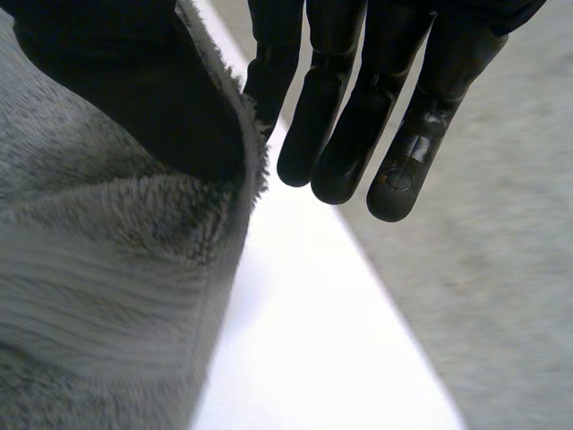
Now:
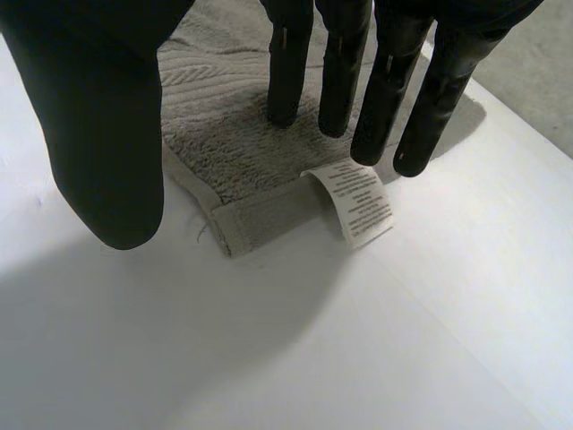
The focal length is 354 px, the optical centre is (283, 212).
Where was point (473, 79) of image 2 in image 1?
[350, 233]
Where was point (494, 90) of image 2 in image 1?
[364, 249]
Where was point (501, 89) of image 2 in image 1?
[369, 250]
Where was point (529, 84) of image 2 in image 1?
[389, 255]
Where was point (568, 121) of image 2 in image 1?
[409, 295]
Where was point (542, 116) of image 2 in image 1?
[393, 284]
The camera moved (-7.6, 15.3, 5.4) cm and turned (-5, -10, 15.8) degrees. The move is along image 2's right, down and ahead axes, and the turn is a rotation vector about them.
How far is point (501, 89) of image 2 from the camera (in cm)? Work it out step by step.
In image 1: (369, 250)
Lens distortion: small
Without the rotation = (369, 250) rotated by (5, 10, -15.8) degrees = (440, 186)
Shift in y = 186 − 89 = 97 px
Pixels from centre = 186 − 212 = -26 px
Depth = (focal length × move down − pixels from centre × move ahead) / shift = (354 × 15.3 − (-26) × 5.4) / 97 = (5416.2 − (-140.4)) / 97 = 5556.6 / 97 = 57.3 cm
